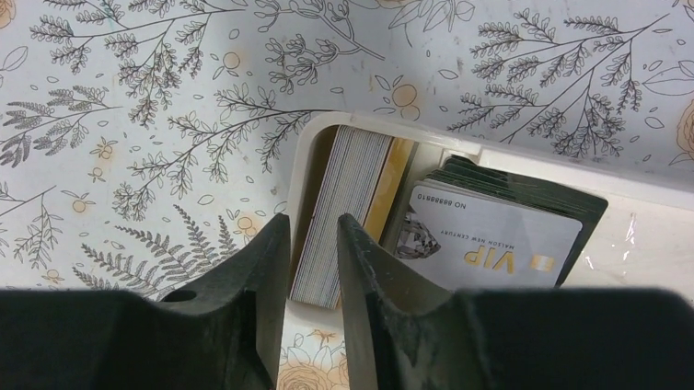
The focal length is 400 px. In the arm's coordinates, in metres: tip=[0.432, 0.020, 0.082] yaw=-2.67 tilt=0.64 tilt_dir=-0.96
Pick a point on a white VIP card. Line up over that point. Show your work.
White VIP card: pixel (480, 242)
Spot straight below the gripper: (317, 206)
Offset right in the image ≈ 0.082 m
Offset up in the image ≈ -0.032 m
Image right, in the arm's axes = (cos(yaw), sin(yaw)) = (cos(-2.67), sin(-2.67)) = (-0.891, -0.454)
Image up, in the arm's axes = (-sin(yaw), cos(yaw)) = (0.454, -0.891)
Move = offset right × image right + offset up × image up = 0.082 × (-0.891, -0.454) + (-0.032) × (0.454, -0.891) = (-0.088, -0.009) m
Target = tip + move = (0.432, 0.020) + (-0.088, -0.009) = (0.344, 0.011) m
Distance to move = √((-0.088)² + (-0.009)²) = 0.088 m
Lined up before the move (within 0.02 m)? 0.088 ≥ 0.02, so no
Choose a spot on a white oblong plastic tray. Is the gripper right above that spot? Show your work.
White oblong plastic tray: pixel (642, 249)
Spot straight below the gripper: (317, 206)
Offset right in the image ≈ 0.172 m
Offset up in the image ≈ -0.039 m
Image right, in the arm's axes = (cos(yaw), sin(yaw)) = (cos(-2.67), sin(-2.67)) = (-0.891, -0.454)
Image up, in the arm's axes = (-sin(yaw), cos(yaw)) = (0.454, -0.891)
Move = offset right × image right + offset up × image up = 0.172 × (-0.891, -0.454) + (-0.039) × (0.454, -0.891) = (-0.171, -0.043) m
Target = tip + move = (0.432, 0.020) + (-0.171, -0.043) = (0.261, -0.023) m
Distance to move = √((-0.171)² + (-0.043)²) = 0.176 m
Lined up (within 0.02 m)? 0.176 ≥ 0.02, so no
